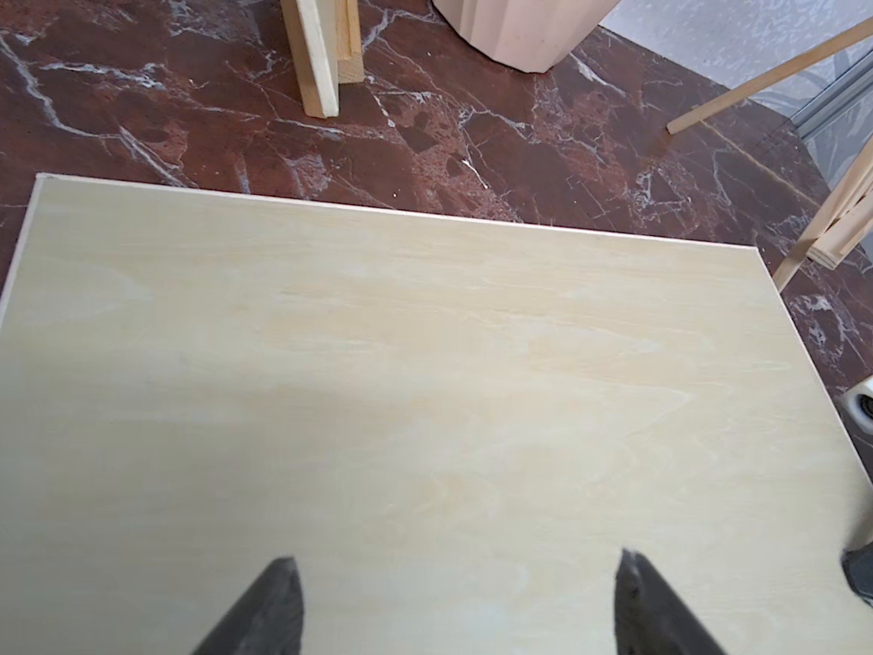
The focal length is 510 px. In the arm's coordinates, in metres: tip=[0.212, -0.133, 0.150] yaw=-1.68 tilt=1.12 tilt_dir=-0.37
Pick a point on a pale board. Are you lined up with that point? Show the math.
Pale board: at (436, 404)
Spot straight below the gripper: (289, 620)
Gap right in the picture ≈ 0.059 m
Gap up in the picture ≈ 0.092 m
Picture right, in the arm's axes = (cos(yaw), sin(yaw)) = (cos(-1.68), sin(-1.68)) = (-0.109, -0.994)
Picture up, in the arm's axes = (-sin(yaw), cos(yaw)) = (0.994, -0.109)
Move = gap right × picture right + gap up × picture up = 0.059 × (-0.109, -0.994) + 0.092 × (0.994, -0.109) = (0.085, -0.069) m
Target = tip + move = (0.212, -0.133) + (0.085, -0.069) = (0.297, -0.202) m
Length of the move = √(0.085² + (-0.069)²) = 0.109 m
Lined up (within 0.02 m)? 0.109 ≥ 0.02, so no
